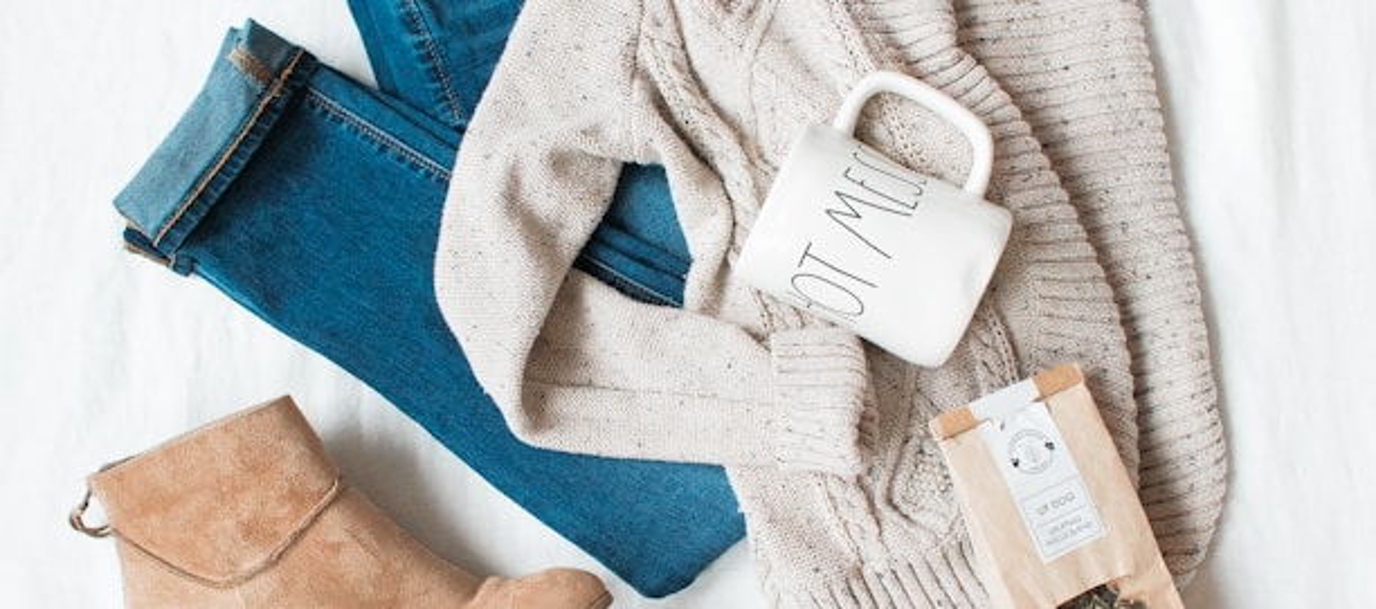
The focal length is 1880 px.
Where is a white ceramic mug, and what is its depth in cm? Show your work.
Location: (880, 232)
Edge pixels: (788, 158), (972, 308)
Size in the image = sqrt((972 - 788)^2 + (308 - 158)^2) = 237 px
True size: about 11.4 cm
Depth = focal length * true size / size in the image = 1880 * 11.4 / 237 = 90.4 cm
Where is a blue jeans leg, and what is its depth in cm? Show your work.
Location: (367, 288)
Edge pixels: (192, 104), (691, 580)
Size in the image = sqrt((691 - 192)^2 + (580 - 104)^2) = 690 px
True size: about 38.0 cm
Depth = focal length * true size / size in the image = 1880 * 38.0 / 690 = 103.5 cm
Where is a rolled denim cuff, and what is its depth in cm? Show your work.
Location: (212, 140)
Edge pixels: (136, 250), (282, 39)
Size in the image = sqrt((282 - 136)^2 + (250 - 39)^2) = 257 px
True size: about 13.9 cm
Depth = focal length * true size / size in the image = 1880 * 13.9 / 257 = 101.7 cm
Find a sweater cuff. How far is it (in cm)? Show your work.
Location: (819, 401)
Edge pixels: (815, 329), (826, 470)
Size in the image = sqrt((826 - 815)^2 + (470 - 329)^2) = 141 px
True size: about 7.3 cm
Depth = focal length * true size / size in the image = 1880 * 7.3 / 141 = 97.3 cm
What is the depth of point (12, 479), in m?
1.065
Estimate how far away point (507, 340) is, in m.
0.977
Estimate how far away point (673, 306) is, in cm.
103.1
